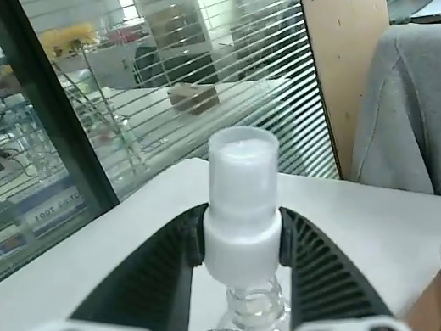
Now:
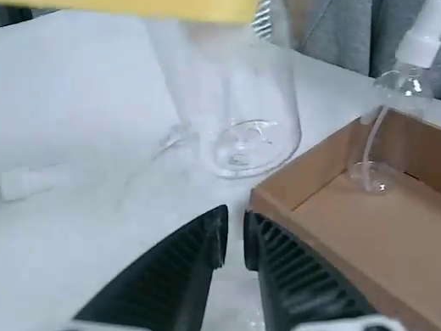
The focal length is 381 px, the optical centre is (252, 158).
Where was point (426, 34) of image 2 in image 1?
out of view
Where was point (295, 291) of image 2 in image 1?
on the gripper
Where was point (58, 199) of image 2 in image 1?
out of view
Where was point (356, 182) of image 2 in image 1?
out of view
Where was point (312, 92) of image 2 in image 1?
[383, 229]
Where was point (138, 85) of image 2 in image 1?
hidden
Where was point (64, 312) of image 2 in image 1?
out of view
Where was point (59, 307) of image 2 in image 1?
out of view
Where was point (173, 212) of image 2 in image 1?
out of view
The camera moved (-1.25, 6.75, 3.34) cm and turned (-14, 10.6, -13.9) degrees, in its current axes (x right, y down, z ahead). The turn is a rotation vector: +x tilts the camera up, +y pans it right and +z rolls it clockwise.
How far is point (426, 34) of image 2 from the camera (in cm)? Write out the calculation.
In image 1: out of view, so can't triangulate
Estimated depth ≈ 22.7 cm
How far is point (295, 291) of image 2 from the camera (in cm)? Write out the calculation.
In image 1: it moves with the camera, so can't triangulate
Estimated depth ≈ 9.2 cm
